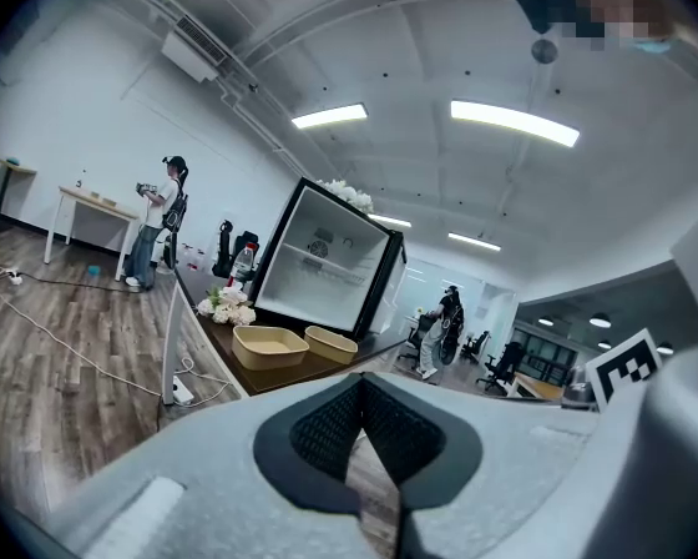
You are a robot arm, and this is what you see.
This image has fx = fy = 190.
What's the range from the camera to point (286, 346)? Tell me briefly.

Looks like 0.48 m.

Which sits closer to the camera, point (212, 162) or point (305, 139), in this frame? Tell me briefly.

I'd say point (212, 162).

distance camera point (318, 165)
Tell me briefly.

It's roughly 4.00 m from the lens.

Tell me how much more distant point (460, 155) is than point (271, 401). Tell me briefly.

2.54 m.

